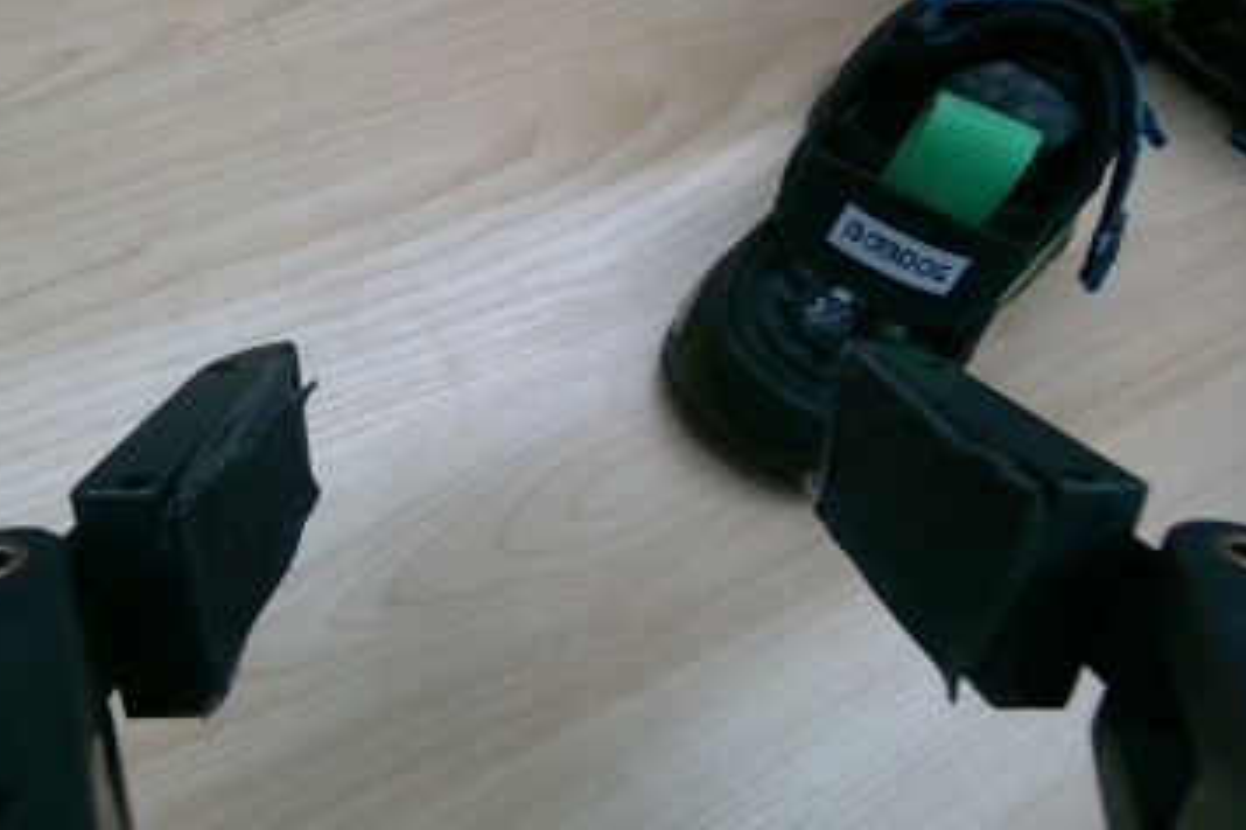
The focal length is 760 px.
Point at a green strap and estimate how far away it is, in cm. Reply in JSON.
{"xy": [967, 148], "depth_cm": 13.4}
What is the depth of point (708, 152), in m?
0.261
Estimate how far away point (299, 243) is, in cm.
23.3
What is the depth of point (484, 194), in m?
0.246
